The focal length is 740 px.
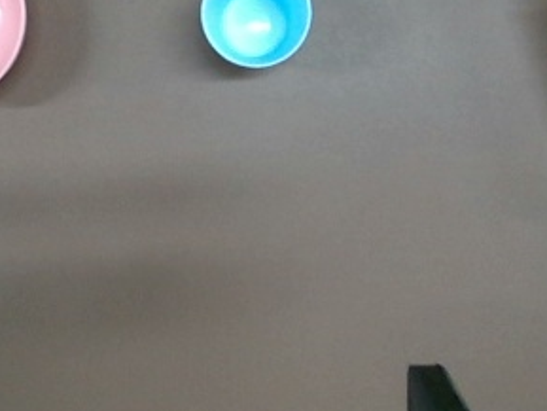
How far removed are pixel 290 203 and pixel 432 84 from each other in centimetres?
15.1

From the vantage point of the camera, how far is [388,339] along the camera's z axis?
2.039 feet

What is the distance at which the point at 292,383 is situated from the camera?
0.624 metres

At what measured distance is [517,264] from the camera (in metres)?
0.617

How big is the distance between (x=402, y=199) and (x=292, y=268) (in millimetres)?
105

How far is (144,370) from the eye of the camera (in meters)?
0.619

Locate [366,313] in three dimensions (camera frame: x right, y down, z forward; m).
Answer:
(0.075, 0.087, 0.618)

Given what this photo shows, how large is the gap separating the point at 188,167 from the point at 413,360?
9.57 inches

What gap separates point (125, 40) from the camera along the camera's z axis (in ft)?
1.901

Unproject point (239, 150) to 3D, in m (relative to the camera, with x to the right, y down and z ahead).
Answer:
(-0.028, -0.045, 0.595)

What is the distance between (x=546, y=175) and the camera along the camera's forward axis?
60.8 cm

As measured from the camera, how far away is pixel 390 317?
619 millimetres

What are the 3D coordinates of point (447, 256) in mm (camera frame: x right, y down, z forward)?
(142, 40, 614)

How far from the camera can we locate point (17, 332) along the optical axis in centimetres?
61.0

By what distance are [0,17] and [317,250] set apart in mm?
316

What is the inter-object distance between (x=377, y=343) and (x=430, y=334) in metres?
0.044

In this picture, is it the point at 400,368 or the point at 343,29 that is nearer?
the point at 343,29

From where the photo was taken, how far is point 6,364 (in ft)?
2.014

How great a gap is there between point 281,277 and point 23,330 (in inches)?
8.49
